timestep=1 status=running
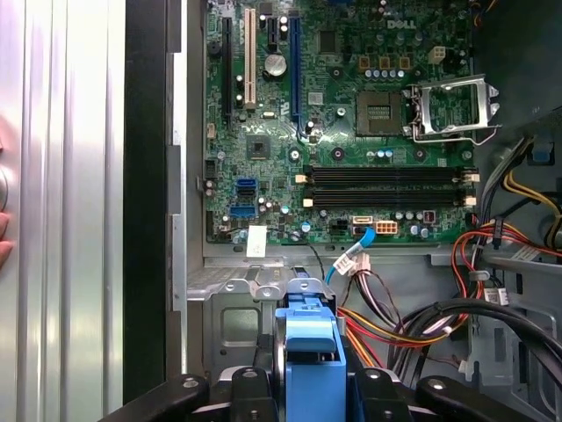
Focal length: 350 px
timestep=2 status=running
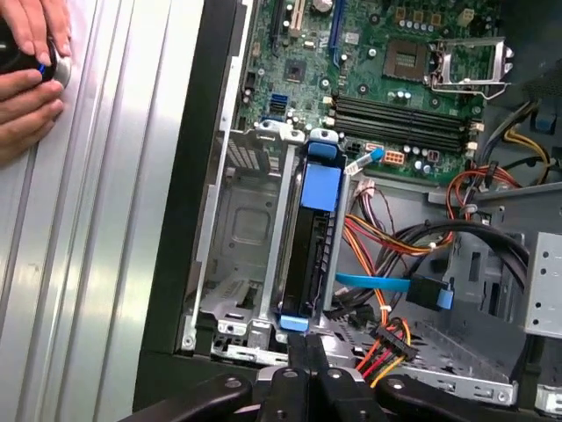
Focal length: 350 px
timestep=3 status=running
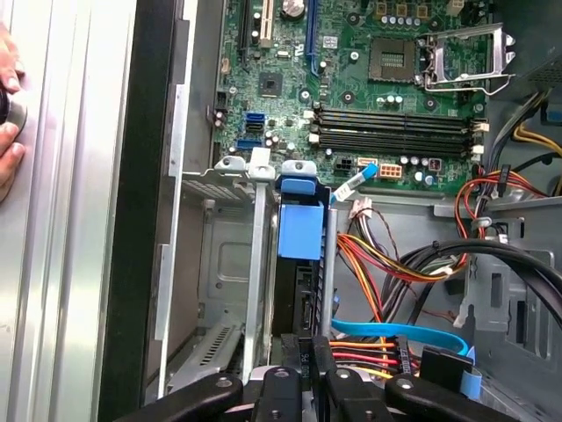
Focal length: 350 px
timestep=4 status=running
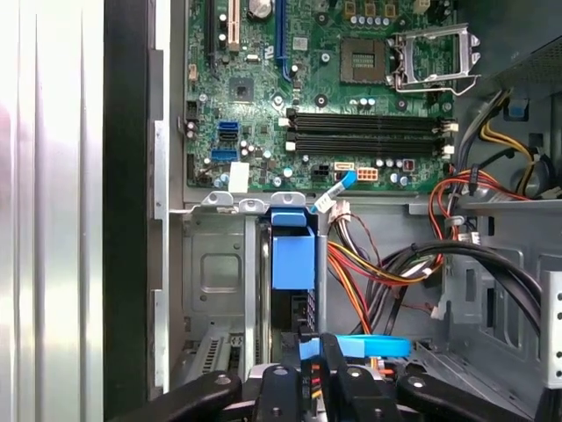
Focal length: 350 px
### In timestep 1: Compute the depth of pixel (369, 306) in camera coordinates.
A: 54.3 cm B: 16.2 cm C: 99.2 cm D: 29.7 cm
D

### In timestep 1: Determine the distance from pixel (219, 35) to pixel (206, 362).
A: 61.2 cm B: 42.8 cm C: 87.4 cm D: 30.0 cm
D

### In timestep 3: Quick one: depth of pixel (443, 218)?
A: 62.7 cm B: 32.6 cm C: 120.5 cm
B

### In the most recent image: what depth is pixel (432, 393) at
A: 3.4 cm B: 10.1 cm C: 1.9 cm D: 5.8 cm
B

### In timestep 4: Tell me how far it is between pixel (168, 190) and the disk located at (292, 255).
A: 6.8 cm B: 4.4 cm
A

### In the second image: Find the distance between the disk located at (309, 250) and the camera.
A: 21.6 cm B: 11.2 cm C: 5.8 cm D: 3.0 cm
A

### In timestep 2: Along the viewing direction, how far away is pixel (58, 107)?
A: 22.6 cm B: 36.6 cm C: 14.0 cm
B

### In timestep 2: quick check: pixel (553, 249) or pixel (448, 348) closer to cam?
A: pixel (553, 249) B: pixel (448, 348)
A

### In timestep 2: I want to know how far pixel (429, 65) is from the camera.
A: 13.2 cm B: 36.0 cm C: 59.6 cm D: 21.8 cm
B

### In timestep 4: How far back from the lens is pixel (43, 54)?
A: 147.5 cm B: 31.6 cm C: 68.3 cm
B

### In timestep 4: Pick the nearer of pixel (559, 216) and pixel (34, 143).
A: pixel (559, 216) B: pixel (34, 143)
A

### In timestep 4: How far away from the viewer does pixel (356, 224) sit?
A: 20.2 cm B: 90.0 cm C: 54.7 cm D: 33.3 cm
D

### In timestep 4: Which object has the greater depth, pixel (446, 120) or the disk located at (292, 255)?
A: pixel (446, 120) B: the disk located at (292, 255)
A

